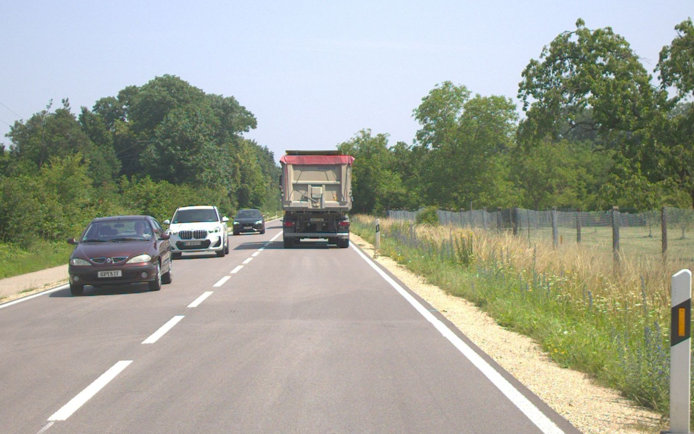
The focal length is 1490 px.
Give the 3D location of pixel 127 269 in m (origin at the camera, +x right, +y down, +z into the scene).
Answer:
(-4.13, 0.99, 28.03)

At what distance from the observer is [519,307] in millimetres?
21858

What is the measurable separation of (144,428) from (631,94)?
33652 millimetres

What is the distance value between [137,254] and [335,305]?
6.41 m

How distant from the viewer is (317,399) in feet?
38.7

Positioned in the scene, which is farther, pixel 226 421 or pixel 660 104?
pixel 660 104

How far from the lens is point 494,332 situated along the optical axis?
18.6 m

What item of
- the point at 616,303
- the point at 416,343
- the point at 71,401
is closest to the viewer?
the point at 71,401

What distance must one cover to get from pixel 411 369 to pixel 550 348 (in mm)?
3368

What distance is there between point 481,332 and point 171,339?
4.03 metres

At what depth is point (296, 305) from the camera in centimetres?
2287

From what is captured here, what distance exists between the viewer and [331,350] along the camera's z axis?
1569cm

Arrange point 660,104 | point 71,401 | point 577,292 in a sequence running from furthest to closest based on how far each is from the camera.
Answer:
point 660,104 → point 577,292 → point 71,401

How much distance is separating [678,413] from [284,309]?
10912mm

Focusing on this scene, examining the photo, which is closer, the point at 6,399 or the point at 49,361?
the point at 6,399

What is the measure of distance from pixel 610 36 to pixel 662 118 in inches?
161

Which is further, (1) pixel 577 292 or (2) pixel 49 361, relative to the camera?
(1) pixel 577 292

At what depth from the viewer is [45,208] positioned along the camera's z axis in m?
51.2

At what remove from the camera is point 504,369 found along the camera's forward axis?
1400cm

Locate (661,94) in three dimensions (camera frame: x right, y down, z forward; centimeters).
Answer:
(906, -351, 4320)

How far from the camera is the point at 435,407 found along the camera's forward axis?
11384 millimetres

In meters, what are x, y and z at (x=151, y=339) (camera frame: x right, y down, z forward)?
(-2.24, 1.40, 17.07)

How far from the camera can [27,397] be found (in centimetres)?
1212
